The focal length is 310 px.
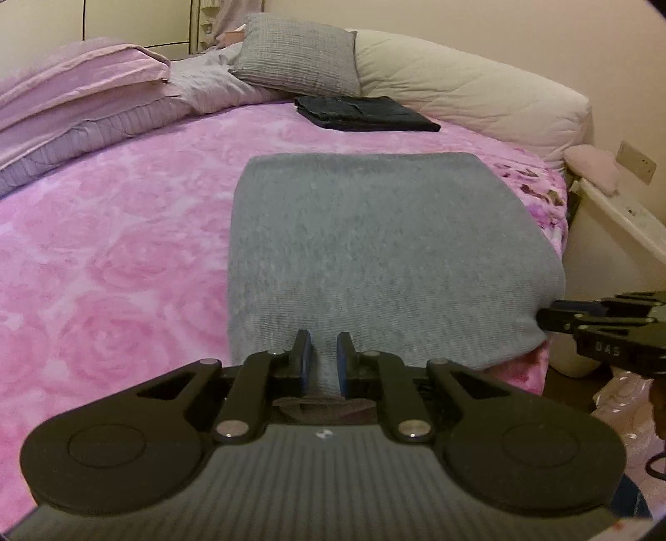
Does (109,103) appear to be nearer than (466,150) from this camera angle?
Yes

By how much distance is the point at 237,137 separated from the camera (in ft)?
1.890

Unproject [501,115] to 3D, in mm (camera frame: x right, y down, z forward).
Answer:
(542, -479, 774)

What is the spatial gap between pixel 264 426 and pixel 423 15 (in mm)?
1479

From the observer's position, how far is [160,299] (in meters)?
0.238

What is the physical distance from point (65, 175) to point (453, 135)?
0.939m

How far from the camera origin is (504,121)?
2.541ft

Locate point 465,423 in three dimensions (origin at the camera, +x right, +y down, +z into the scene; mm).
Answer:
(32, 34, 60)

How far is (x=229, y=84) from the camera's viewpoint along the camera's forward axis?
2.379ft

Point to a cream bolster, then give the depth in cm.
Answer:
(479, 95), 79.4 cm

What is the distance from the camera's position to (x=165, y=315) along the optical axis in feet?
0.735

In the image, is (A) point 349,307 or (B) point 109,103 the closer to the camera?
(A) point 349,307

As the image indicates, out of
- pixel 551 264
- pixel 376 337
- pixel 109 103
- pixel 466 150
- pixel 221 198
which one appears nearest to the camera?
pixel 376 337

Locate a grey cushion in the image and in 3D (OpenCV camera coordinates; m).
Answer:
(300,54), at (-0.078, -0.677, 0.813)

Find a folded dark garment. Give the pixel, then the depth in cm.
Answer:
(366, 114), 72.2 cm

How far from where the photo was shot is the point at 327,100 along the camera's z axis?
79.5 centimetres

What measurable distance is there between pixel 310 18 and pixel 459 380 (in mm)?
1864

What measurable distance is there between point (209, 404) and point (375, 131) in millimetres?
748

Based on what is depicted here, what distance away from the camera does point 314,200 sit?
27.3 cm

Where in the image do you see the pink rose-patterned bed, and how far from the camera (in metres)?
(104, 258), 0.270 metres

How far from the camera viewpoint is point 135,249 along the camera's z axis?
0.938 ft
